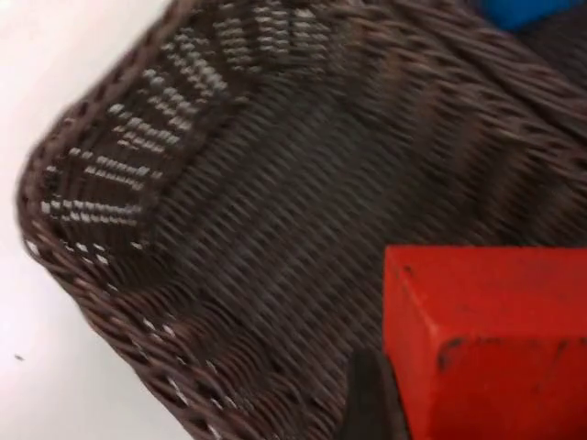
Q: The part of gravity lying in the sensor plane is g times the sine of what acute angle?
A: 18 deg
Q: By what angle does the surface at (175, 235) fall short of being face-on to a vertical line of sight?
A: 4 deg
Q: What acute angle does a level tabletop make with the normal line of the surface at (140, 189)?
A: 43 deg
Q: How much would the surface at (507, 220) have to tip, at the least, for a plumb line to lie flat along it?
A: 29 deg
